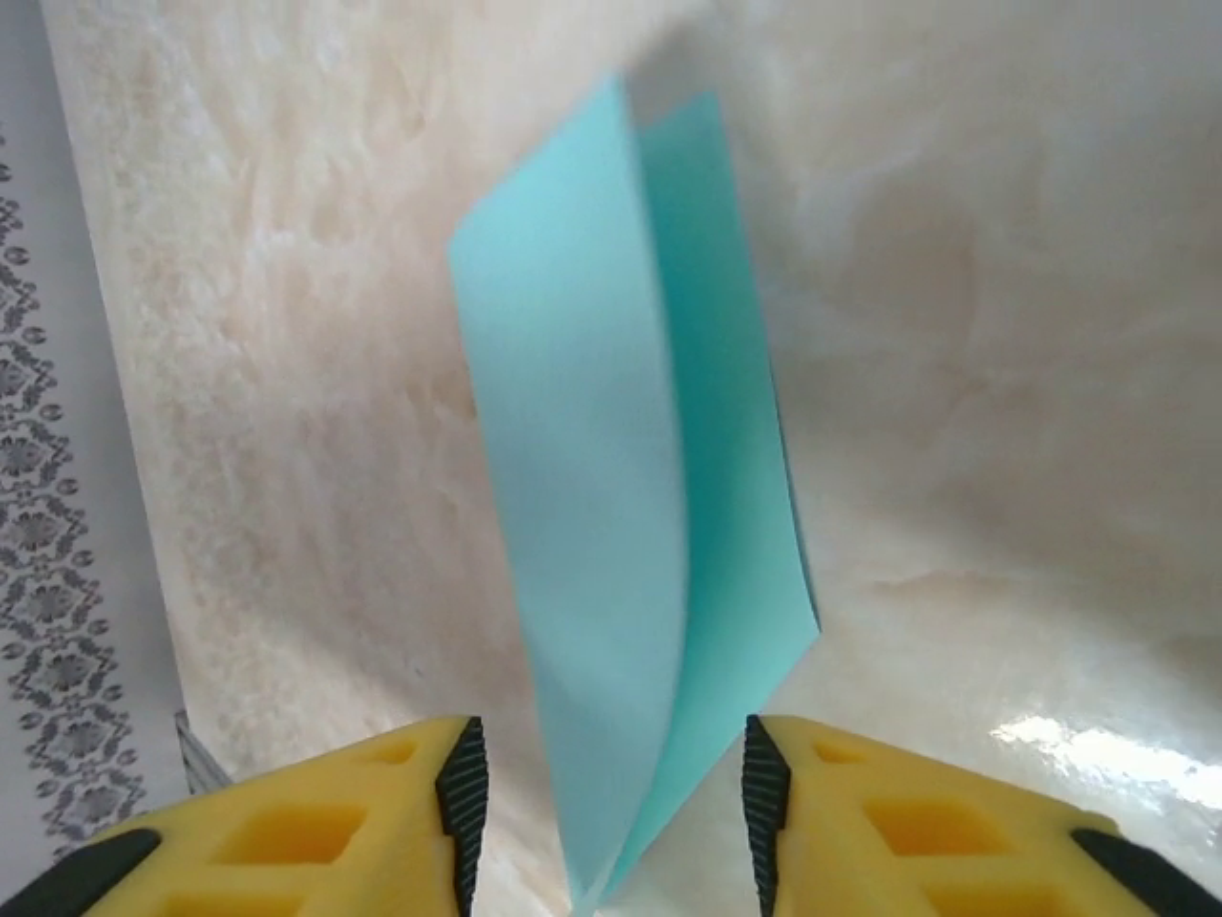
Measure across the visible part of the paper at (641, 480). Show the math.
Real size ≈ 14.6 cm
Endpoints: (571, 118), (700, 778)
Size in the image = sqrt((700 - 571)^2 + (778 - 118)^2) = 672 px
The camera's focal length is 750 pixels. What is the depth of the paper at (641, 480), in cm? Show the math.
Distance from the camera = focal length * real size / size in the image = 750 * 14.6 / 672 = 16.3 cm
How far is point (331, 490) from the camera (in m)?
0.30
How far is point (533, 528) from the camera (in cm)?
19.3
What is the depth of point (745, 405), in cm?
13.9
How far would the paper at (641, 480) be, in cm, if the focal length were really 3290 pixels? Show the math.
Distance from the camera = focal length * real size / size in the image = 3290 * 14.6 / 672 = 71.5 cm
